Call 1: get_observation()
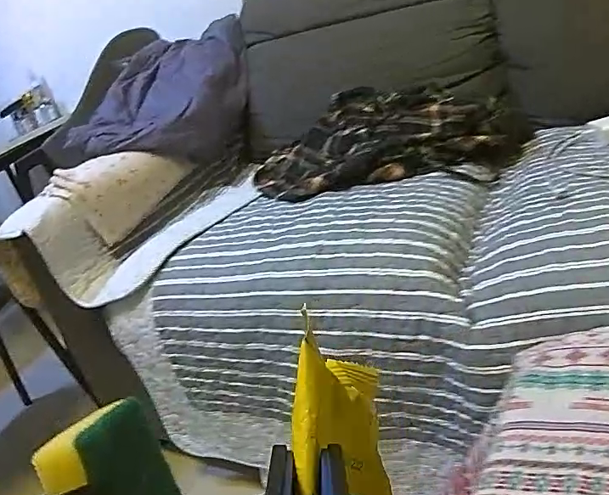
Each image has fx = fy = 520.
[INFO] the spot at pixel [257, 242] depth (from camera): 0.64 meters
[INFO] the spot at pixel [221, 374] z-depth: 0.66 meters
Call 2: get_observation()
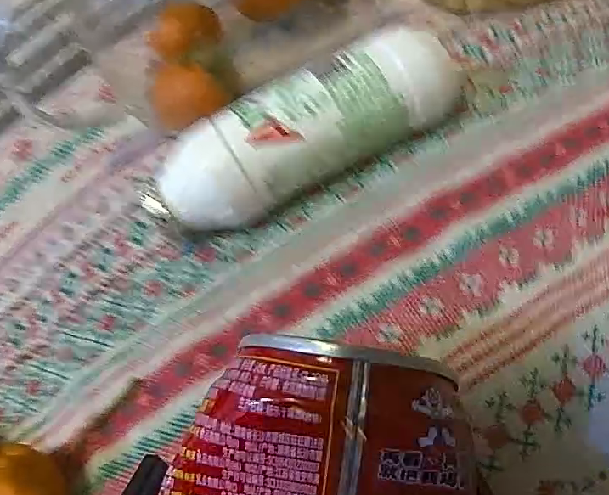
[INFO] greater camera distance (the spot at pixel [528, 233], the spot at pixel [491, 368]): the spot at pixel [528, 233]
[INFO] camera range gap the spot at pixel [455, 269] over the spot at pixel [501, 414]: 0.03 meters
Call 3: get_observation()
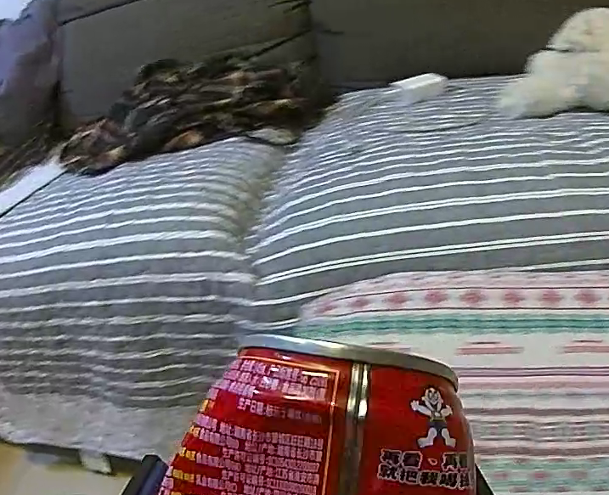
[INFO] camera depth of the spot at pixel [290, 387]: 0.09 meters
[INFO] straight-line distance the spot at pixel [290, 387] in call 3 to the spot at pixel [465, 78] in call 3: 0.81 meters
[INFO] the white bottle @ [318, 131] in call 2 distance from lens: 0.16 meters
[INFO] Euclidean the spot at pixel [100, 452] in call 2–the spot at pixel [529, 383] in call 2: 0.13 meters
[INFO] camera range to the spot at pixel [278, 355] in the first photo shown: 0.58 meters
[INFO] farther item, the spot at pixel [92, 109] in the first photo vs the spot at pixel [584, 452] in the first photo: the spot at pixel [92, 109] in the first photo
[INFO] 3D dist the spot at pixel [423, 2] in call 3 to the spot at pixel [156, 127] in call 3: 0.47 meters
